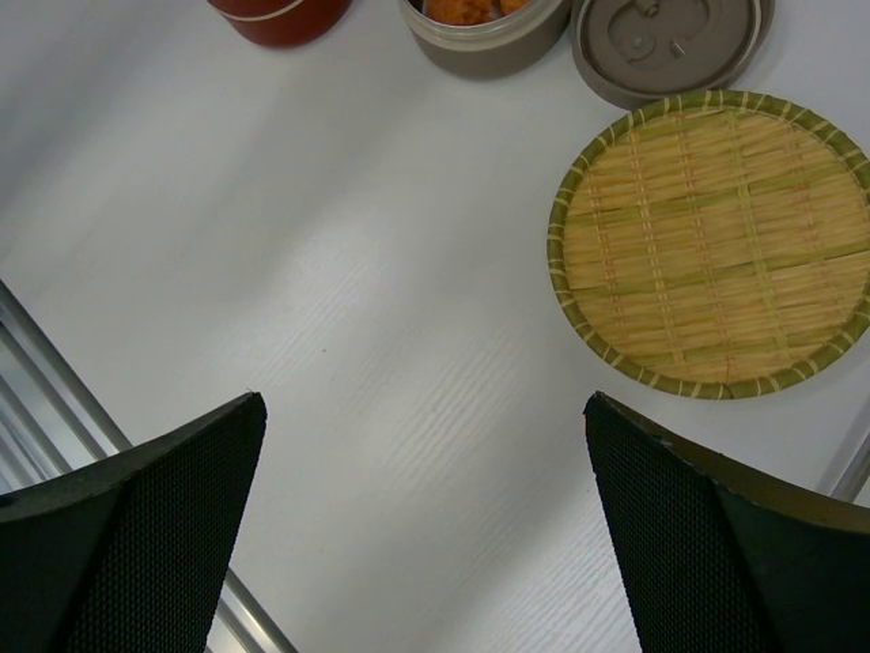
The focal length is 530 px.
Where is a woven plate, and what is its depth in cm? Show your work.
Location: (708, 238)
Opposite edges: (708, 91), (708, 397)
Size in the image = 397 - 91 = 306 px
Real size ~ 17.7 cm
Distance = focal length * real size / size in the image = 530 * 17.7 / 306 = 30.7 cm
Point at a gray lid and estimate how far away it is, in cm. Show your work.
Location: (642, 51)
Opposite edges: (574, 54), (751, 54)
Size in the image = 751 - 574 = 177 px
Real size ~ 10.4 cm
Distance = focal length * real size / size in the image = 530 * 10.4 / 177 = 31.1 cm
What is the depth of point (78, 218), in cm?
44.2
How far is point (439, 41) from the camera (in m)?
0.336
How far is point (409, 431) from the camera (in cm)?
34.7
